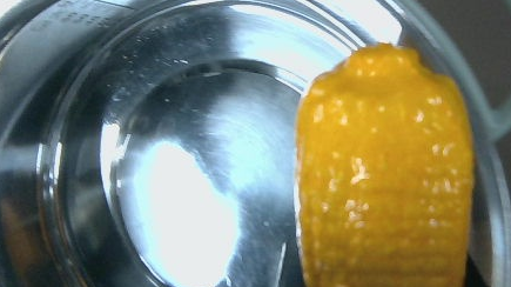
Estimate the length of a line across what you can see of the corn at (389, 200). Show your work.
Real size ~ 4.0 cm
Edge pixels: (297, 200), (470, 200)
Apparent size = 470 - 297 = 173 px
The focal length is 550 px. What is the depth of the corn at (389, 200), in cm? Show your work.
Distance from the camera = focal length * real size / apparent size = 550 * 4.0 / 173 = 12.7 cm
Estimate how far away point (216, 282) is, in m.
0.268
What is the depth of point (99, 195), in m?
0.261
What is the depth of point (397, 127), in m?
0.122
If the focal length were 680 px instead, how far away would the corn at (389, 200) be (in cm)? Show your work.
Distance from the camera = focal length * real size / apparent size = 680 * 4.0 / 173 = 15.7 cm
